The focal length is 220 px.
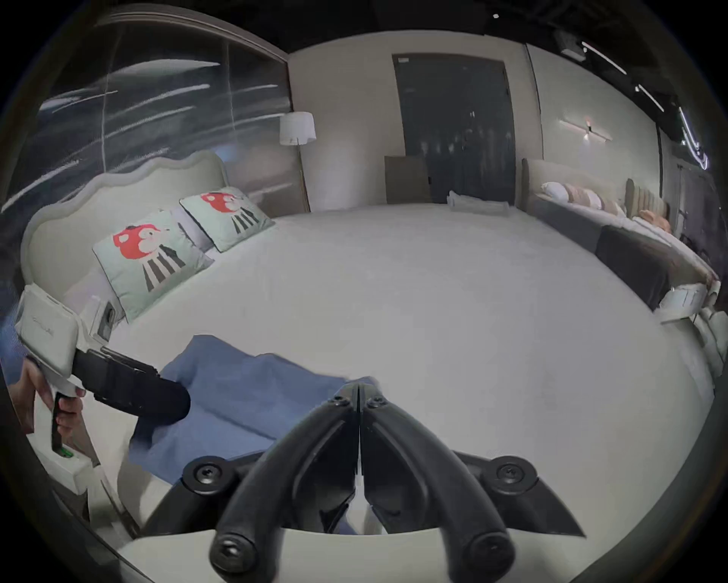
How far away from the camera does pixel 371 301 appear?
14.88 inches

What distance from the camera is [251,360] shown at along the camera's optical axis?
0.899 ft

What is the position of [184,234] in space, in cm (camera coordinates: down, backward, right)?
(-24.2, -67.2, -74.7)

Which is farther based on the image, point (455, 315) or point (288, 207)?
point (288, 207)

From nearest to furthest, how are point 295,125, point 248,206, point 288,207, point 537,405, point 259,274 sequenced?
point 537,405 < point 259,274 < point 248,206 < point 295,125 < point 288,207

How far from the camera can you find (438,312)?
331 millimetres

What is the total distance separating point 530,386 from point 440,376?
114 millimetres

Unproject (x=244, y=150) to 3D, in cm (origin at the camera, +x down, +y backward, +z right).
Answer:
(-131.5, -151.0, -110.7)

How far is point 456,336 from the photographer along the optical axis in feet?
0.92

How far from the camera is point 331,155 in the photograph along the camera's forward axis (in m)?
2.37

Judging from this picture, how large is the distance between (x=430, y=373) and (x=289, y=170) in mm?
2769

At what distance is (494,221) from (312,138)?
6.445ft

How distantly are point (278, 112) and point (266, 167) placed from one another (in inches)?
33.67

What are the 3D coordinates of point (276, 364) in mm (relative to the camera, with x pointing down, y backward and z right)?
(96, -262, -117)

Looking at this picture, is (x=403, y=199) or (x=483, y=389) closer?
(x=483, y=389)

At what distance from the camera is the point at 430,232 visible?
67.7 centimetres

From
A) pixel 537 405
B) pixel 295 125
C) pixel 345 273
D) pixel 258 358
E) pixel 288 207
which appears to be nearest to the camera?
pixel 537 405

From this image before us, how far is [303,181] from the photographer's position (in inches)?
100.78

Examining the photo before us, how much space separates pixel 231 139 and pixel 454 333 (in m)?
2.15

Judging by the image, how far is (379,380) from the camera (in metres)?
0.24

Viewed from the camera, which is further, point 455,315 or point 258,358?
point 455,315

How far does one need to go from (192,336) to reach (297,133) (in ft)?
7.04

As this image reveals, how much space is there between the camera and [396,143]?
2204 millimetres
